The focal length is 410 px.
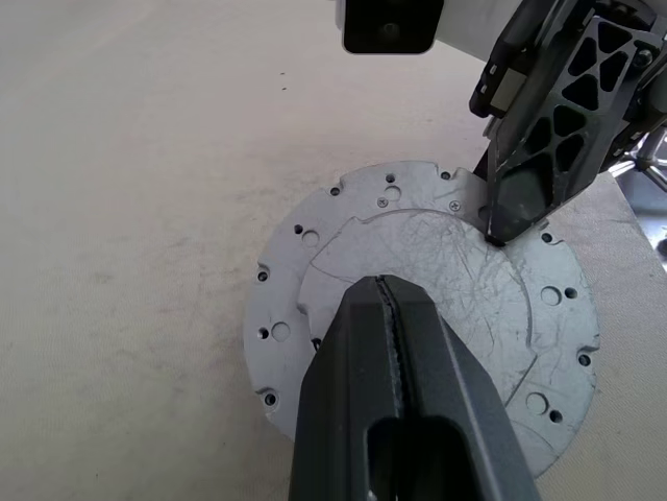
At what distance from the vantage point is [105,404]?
5.22 inches

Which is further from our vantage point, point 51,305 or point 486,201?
point 51,305

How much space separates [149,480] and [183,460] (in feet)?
0.03

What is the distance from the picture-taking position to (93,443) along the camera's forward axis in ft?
0.41

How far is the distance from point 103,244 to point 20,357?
2.20 inches

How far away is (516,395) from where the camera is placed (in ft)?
0.31

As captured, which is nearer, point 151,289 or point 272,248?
point 272,248

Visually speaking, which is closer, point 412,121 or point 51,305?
point 51,305

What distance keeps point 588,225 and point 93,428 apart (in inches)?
8.63

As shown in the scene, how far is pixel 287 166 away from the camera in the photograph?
0.22 meters

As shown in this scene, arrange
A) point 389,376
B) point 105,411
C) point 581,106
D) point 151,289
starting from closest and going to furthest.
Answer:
1. point 389,376
2. point 581,106
3. point 105,411
4. point 151,289

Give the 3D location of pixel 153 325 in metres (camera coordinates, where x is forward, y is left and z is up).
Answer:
(0.153, 0.069, -0.026)

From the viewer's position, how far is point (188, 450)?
12.3cm

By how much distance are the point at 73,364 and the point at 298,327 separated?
3.60 inches

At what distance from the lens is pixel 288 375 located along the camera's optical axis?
0.335ft

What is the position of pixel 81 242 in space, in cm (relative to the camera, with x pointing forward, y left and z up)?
(18.1, 11.5, 0.7)

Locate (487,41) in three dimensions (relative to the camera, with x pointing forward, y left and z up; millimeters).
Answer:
(143, -53, 77)

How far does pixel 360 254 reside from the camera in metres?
0.12

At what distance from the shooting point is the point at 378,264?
11.4cm

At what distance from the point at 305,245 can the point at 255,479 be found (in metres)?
0.07

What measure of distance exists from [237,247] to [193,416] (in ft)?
0.24

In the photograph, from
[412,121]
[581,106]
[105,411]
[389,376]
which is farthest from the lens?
[412,121]

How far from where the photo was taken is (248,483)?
116mm
